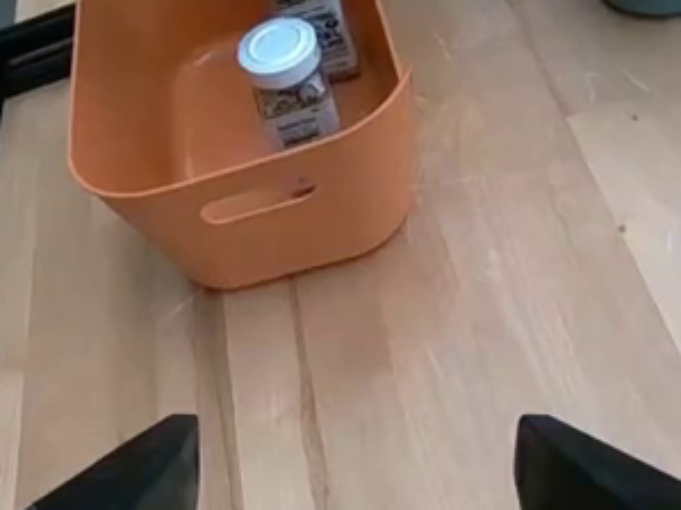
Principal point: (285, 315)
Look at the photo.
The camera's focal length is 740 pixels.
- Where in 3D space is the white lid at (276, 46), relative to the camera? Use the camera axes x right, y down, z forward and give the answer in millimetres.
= -6, -147, 403
